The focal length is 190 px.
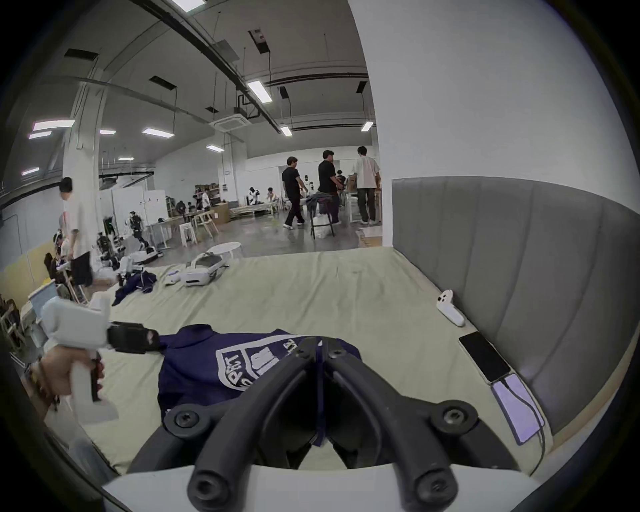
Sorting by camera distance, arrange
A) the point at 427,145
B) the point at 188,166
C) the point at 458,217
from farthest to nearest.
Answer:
the point at 188,166 → the point at 427,145 → the point at 458,217

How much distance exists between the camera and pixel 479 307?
0.359 m

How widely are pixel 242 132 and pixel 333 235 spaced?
6342 mm

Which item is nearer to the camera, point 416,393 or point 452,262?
point 416,393

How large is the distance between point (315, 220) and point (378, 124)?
6.942ft

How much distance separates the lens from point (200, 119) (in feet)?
15.603

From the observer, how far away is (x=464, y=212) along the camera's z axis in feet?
1.318

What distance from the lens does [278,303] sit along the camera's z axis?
602 mm

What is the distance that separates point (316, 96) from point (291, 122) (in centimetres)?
152.0

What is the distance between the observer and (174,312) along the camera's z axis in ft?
1.809

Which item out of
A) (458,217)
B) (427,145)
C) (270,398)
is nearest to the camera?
(270,398)

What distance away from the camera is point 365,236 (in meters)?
3.008

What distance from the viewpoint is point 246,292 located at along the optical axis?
2.225 ft

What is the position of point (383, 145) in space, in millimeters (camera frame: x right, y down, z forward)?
(443, -775, 1137)

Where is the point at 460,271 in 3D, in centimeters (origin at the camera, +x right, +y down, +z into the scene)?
(40.0, 4.1, 44.2)

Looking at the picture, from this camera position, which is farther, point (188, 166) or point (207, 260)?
point (188, 166)

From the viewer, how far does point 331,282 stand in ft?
2.338

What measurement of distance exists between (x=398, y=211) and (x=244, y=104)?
5689 mm

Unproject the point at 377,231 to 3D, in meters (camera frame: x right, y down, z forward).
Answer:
(1.040, -0.452, 3.287)

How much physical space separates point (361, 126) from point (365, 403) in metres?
8.157

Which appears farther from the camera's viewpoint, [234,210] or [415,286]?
[234,210]

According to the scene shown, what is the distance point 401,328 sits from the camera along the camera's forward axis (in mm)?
435

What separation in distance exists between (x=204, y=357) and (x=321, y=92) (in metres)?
8.181
